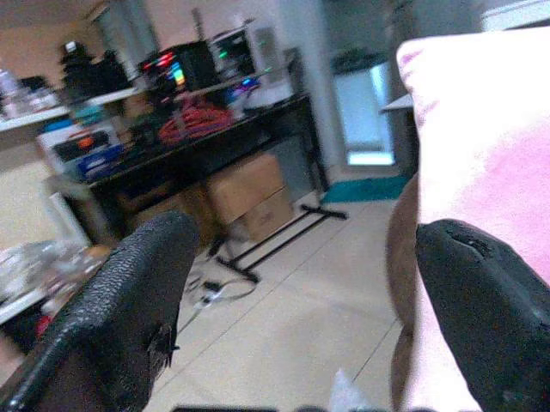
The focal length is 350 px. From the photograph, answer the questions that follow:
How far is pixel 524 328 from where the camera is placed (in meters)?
0.064

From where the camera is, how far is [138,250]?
2.78 inches

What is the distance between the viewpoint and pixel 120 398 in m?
0.066

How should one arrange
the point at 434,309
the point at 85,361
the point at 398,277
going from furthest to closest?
the point at 398,277 > the point at 434,309 > the point at 85,361

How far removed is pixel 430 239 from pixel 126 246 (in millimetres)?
76

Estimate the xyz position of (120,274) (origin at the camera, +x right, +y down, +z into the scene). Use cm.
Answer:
(-3.0, 1.3, 6.6)

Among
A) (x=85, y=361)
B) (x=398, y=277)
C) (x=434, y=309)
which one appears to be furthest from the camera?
(x=398, y=277)

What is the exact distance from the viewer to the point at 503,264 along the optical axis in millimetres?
70

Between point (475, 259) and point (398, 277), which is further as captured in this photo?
point (398, 277)

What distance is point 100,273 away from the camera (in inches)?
2.62

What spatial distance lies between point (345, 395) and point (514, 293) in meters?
0.651

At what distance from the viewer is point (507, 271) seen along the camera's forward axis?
0.227 ft

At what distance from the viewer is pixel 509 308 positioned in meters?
0.067

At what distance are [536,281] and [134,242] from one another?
8.1 cm

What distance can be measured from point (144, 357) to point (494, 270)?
7.1 cm

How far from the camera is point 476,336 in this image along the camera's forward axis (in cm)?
7.5

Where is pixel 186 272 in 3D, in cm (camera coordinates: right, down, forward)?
(-2.6, 1.8, 9.6)

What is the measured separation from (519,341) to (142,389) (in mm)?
72

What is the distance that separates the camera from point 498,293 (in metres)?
0.068

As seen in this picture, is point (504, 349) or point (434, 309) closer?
point (504, 349)

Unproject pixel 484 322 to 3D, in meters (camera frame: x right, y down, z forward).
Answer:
(0.041, 0.024, 0.072)

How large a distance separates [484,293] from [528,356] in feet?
0.041

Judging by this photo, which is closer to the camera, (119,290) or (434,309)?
(119,290)
